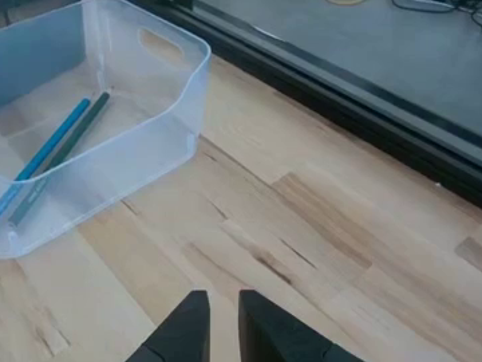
Suppose you tipped the photo onto its side so its top edge faced right. Which of the green pencil near (23,208) or the blue pencil near (62,132) would sit nearer the left edge?
Answer: The green pencil
Sharing only one half of the picture, left or right, which half would mostly leave out the green pencil near (23,208)?
Answer: Right
If I crop the image to keep only what lies right of the gripper, will the blue pencil near (62,132) still be in the crop?
Answer: No
If the screen darkens row by row starting at the bottom, which of the blue pencil near (62,132) or the green pencil near (23,208) goes dark first?
Answer: The green pencil
